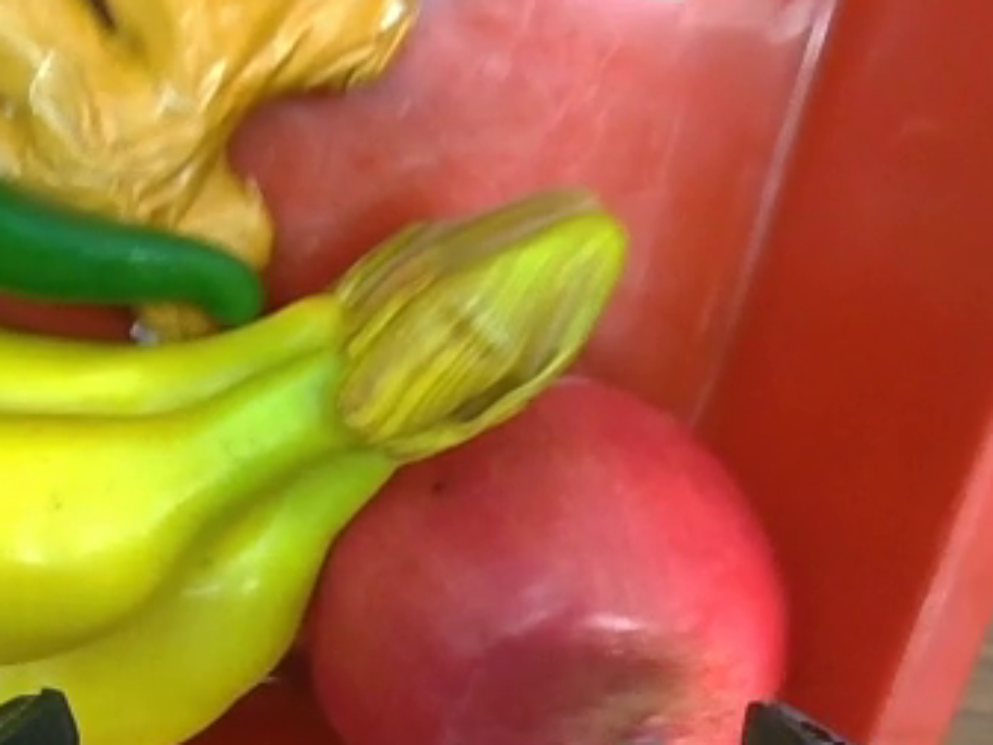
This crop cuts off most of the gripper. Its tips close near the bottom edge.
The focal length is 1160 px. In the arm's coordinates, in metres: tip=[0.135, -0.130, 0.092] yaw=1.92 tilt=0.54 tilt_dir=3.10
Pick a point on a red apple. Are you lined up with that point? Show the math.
Red apple: at (551, 622)
Spot straight below the gripper: (373, 652)
Offset right in the picture ≈ 0.023 m
Offset up in the picture ≈ 0.008 m
Picture right, in the arm's axes = (cos(yaw), sin(yaw)) = (cos(1.92), sin(1.92)) = (-0.342, 0.940)
Picture up, in the arm's axes = (-sin(yaw), cos(yaw)) = (-0.940, -0.342)
Move = offset right · picture right + offset up · picture up = 0.023 · (-0.342, 0.940) + 0.008 · (-0.940, -0.342) = (-0.015, 0.019) m
New position = tip + move = (0.135, -0.130) + (-0.015, 0.019) = (0.120, -0.111) m
Length of the move = √((-0.015)² + 0.019²) = 0.024 m
Lined up (within 0.02 m)? 0.024 ≥ 0.02, so no
